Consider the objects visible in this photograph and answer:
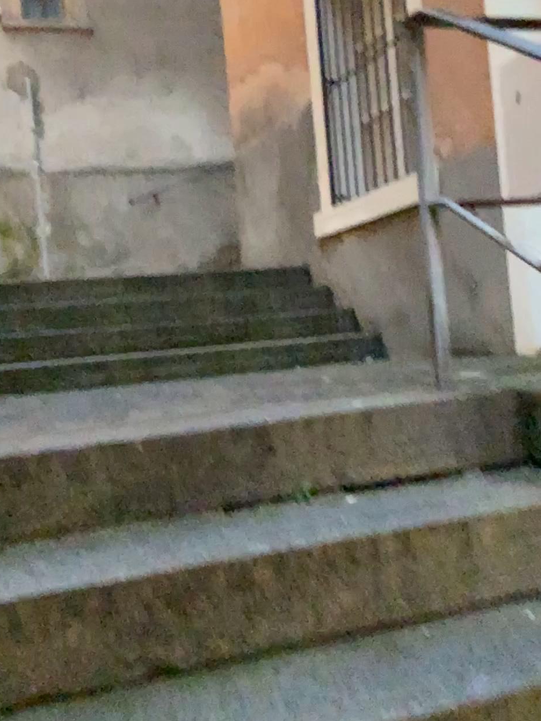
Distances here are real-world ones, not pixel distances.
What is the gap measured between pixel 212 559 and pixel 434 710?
44 centimetres

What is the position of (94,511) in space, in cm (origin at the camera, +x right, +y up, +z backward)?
(-32, -28, -172)

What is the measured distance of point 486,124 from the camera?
14.0ft

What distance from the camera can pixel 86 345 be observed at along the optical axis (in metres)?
4.85

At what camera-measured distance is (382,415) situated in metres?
1.94

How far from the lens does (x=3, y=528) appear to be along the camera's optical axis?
5.45 ft

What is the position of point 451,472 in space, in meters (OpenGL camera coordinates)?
(0.39, -0.24, -2.00)

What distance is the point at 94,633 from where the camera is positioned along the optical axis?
55.5 inches

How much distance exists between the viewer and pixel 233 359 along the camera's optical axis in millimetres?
4802

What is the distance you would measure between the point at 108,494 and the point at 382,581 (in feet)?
1.72

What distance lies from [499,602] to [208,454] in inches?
23.7

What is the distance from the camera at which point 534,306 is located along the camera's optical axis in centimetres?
364

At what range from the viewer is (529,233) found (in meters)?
3.74

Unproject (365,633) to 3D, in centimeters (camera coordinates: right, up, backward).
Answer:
(16, -46, -158)

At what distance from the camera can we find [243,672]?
1.47 metres
